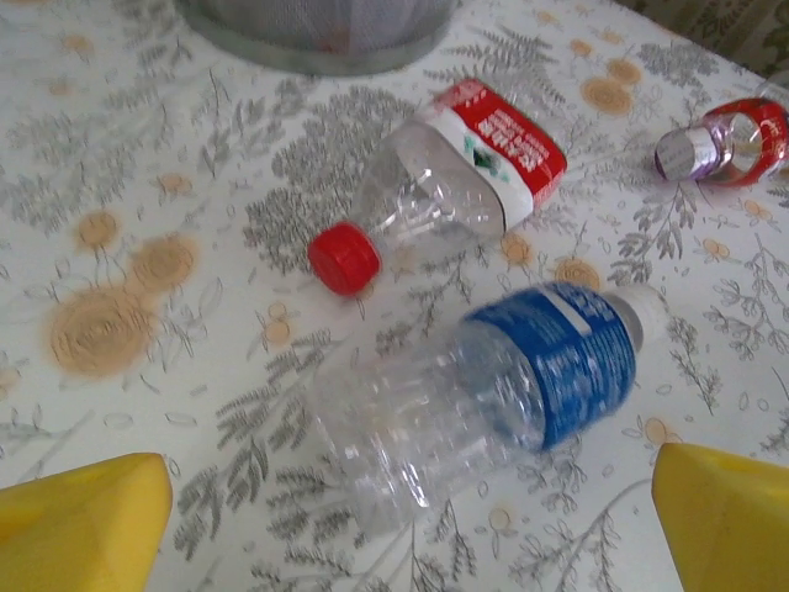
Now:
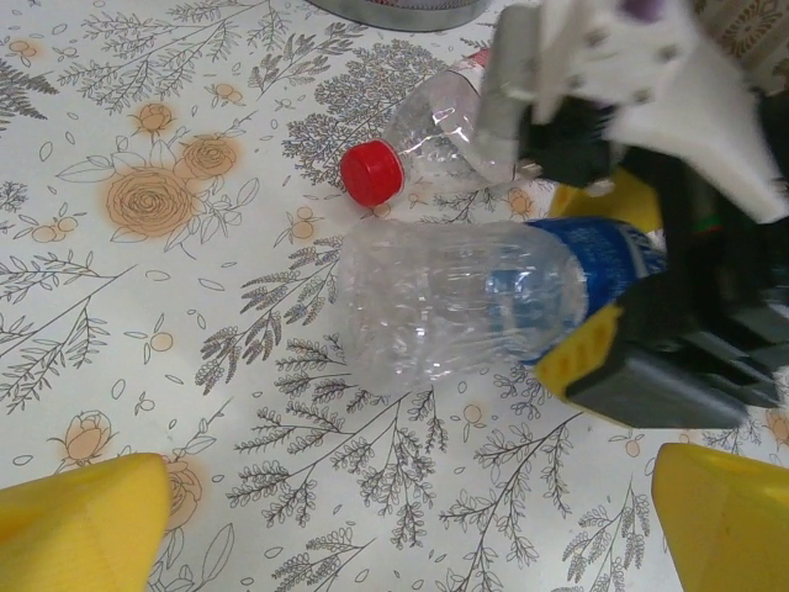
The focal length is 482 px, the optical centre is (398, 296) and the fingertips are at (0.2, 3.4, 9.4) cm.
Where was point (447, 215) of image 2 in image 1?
[437, 282]
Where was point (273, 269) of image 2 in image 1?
[249, 386]
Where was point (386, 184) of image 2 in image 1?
[361, 269]
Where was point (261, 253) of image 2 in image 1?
[234, 369]
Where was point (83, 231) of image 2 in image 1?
[26, 382]
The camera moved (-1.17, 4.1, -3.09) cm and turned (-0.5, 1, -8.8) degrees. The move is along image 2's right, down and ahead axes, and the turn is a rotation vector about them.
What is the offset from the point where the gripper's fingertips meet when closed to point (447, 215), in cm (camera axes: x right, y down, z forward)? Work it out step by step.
Same point in image 1: (437, 282)
Lens distortion: small
Corrected for the turn = (437, 282) rotated by (0.5, -1, 8.8) degrees = (431, 283)
Parallax in y = 283 - 215 = 68 px
Pixels from centre = 283 - 296 = -13 px
Depth = (focal length * move down - pixels from centre * move ahead) / parallax = (482 * 4.1 - (-13) * (-3.09)) / 68 = (1976.2 - 40.17) / 68 = 1936.03 / 68 = 28.5 cm
Right of the camera = (x - centre x) * depth / focal length = (447 - 398) * 28.5 / 482 = 2.9 cm
Down from the camera = (y - centre y) * depth / focal length = (215 - 296) * 28.5 / 482 = -4.8 cm
Offset = (right, down, depth) - fingertips = (2.9, -4.8, 28.5) - (0.2, 3.4, 9.4) = (2.7, -8.2, 19.1) cm
Is that point where the fingertips would close? no
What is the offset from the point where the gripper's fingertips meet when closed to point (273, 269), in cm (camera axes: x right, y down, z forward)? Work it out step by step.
Same point in image 1: (249, 386)
Lens distortion: small
Corrected for the turn = (249, 386) rotated by (0.5, -1, 8.8) degrees = (228, 358)
Parallax in y = 358 - 269 = 89 px
Pixels from centre = 358 - 296 = 62 px
Depth = (focal length * move down - pixels from centre * move ahead) / parallax = (482 * 4.1 - 62 * (-3.09)) / 89 = (1976.2 - (-191.58)) / 89 = 2167.78 / 89 = 24.4 cm
Right of the camera = (x - centre x) * depth / focal length = (273 - 398) * 24.4 / 482 = -6.3 cm
Down from the camera = (y - centre y) * depth / focal length = (269 - 296) * 24.4 / 482 = -1.4 cm
Offset = (right, down, depth) - fingertips = (-6.3, -1.4, 24.4) - (0.2, 3.4, 9.4) = (-6.5, -4.8, 15.0) cm
Is that point where the fingertips would close? no
